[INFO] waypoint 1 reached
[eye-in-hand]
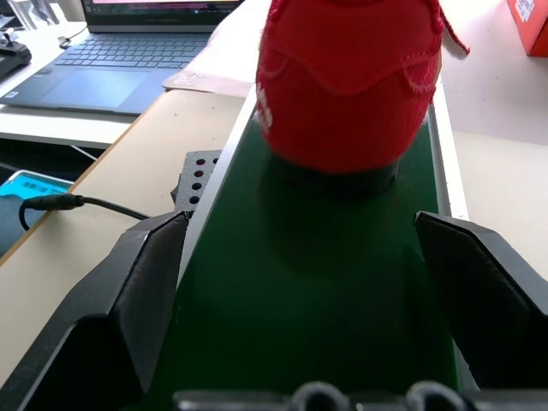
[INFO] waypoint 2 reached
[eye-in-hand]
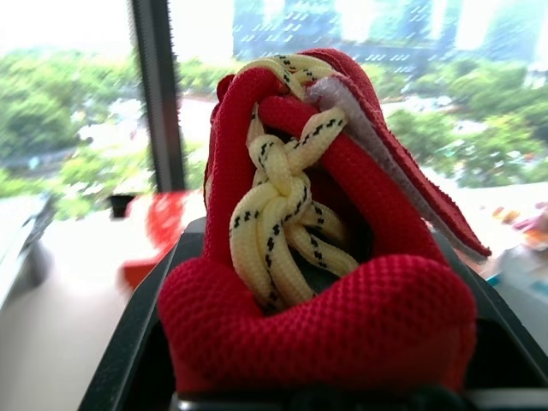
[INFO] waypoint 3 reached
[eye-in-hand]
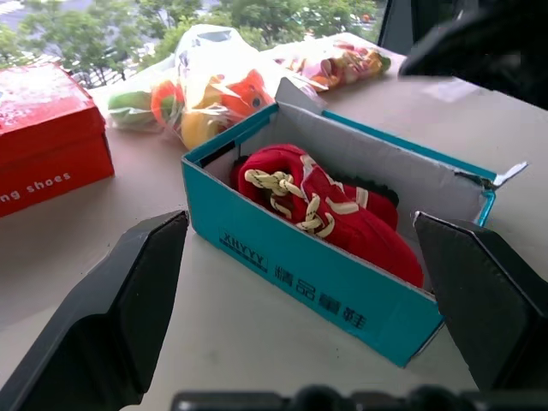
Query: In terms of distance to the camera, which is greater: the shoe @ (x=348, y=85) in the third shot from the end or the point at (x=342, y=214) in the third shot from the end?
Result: the point at (x=342, y=214) in the third shot from the end
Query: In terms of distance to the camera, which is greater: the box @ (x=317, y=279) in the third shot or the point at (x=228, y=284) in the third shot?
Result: the point at (x=228, y=284) in the third shot
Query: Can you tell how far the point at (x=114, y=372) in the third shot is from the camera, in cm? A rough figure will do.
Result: roughly 7 cm
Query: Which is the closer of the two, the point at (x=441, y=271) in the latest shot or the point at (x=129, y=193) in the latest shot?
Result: the point at (x=441, y=271) in the latest shot
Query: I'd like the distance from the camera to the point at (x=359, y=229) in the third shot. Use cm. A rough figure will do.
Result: roughly 24 cm
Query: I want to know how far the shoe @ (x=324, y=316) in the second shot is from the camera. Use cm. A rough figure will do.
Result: roughly 6 cm
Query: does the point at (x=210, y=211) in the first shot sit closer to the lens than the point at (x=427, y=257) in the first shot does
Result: nope
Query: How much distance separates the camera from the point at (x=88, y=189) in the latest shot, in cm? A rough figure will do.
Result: roughly 34 cm
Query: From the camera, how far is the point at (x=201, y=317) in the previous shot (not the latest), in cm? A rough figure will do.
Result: roughly 6 cm
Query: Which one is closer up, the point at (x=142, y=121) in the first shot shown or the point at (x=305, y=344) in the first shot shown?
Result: the point at (x=305, y=344) in the first shot shown
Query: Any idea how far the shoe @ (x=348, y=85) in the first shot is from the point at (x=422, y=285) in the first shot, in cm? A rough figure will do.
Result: roughly 6 cm
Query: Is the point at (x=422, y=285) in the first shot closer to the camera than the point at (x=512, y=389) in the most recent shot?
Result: nope
